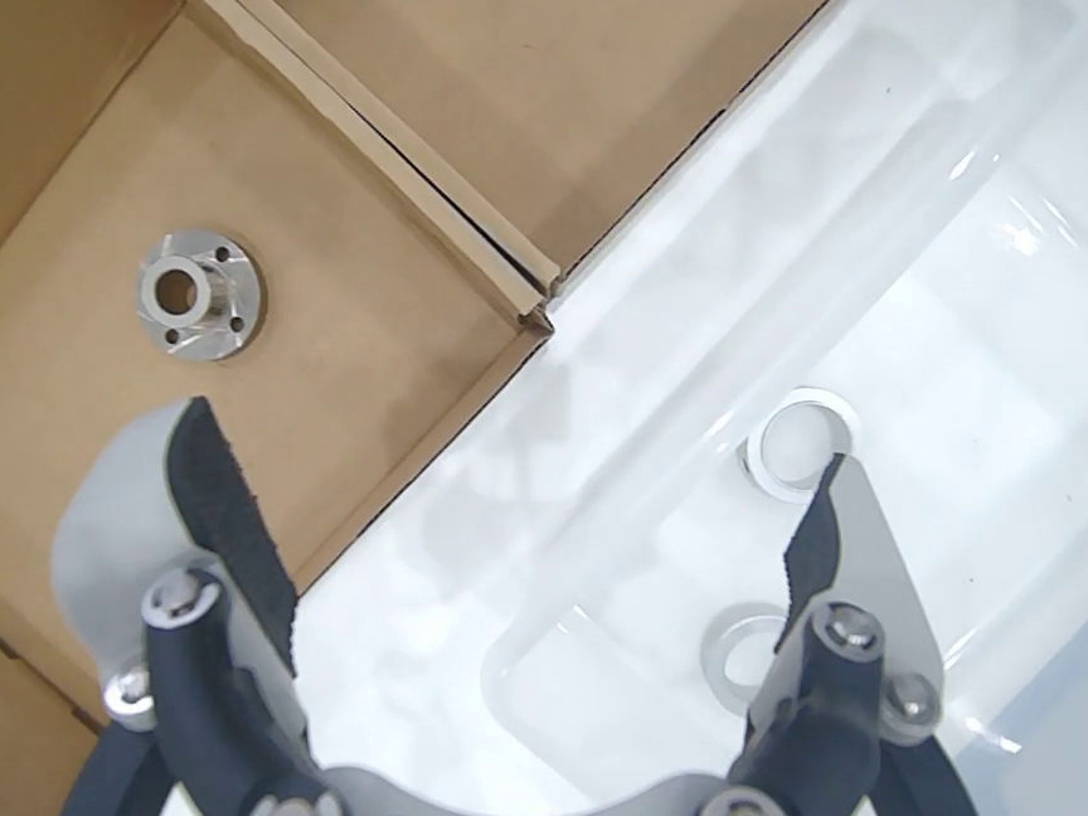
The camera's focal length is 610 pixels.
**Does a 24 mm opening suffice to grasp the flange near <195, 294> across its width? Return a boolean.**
False

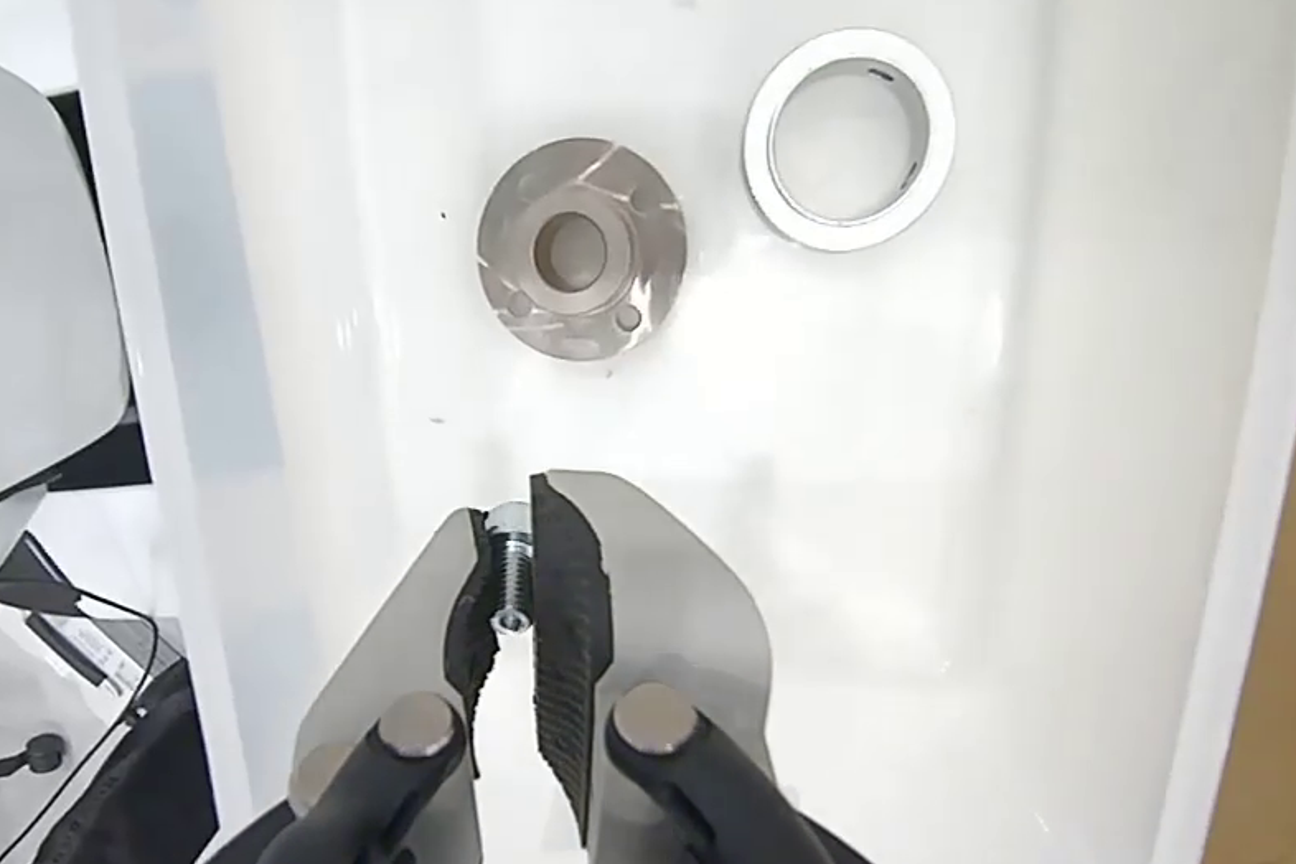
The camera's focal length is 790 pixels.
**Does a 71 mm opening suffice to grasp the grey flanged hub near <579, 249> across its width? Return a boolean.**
True

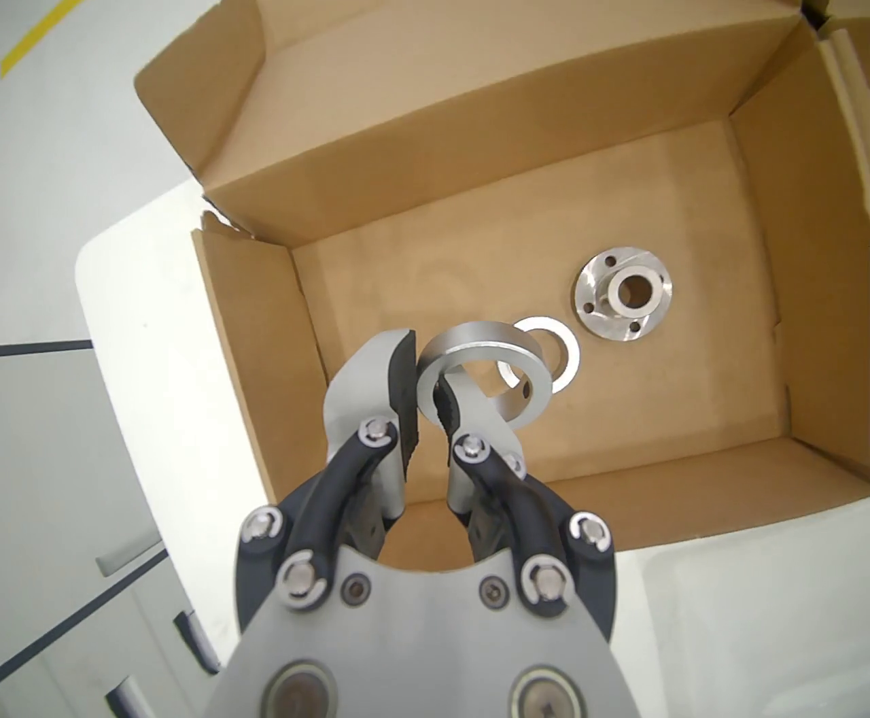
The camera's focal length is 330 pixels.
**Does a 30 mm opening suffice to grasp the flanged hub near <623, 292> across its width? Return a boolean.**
False

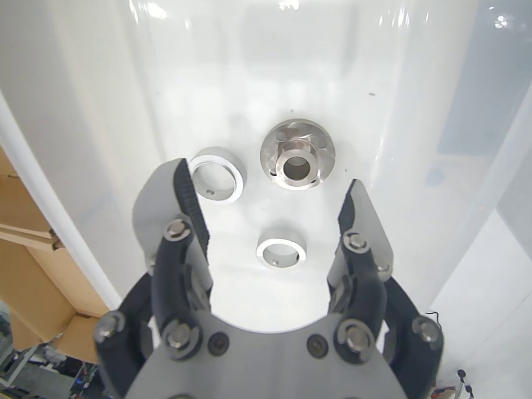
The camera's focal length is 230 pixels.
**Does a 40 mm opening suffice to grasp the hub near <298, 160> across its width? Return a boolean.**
False

